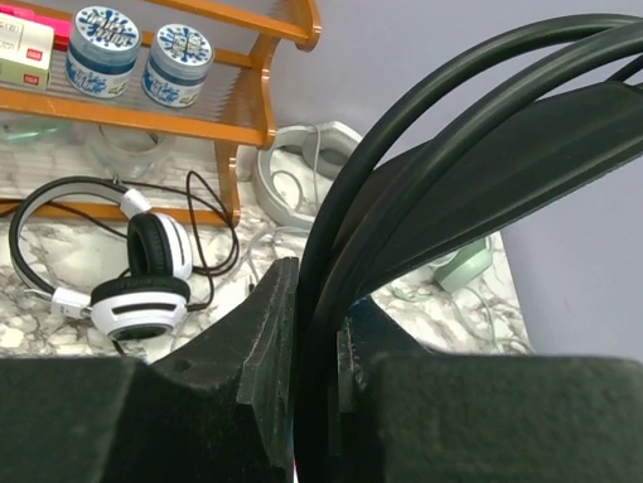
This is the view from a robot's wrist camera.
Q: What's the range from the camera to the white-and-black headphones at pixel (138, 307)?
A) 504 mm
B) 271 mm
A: A
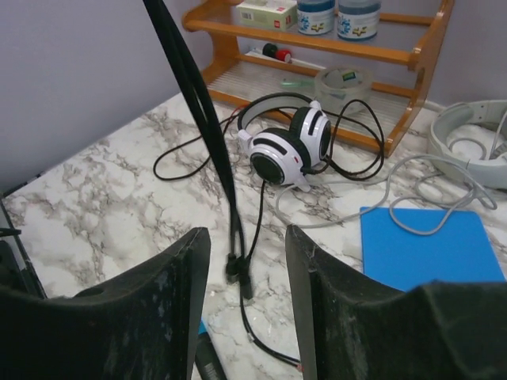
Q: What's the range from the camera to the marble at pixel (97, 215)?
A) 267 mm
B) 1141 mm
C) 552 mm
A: C
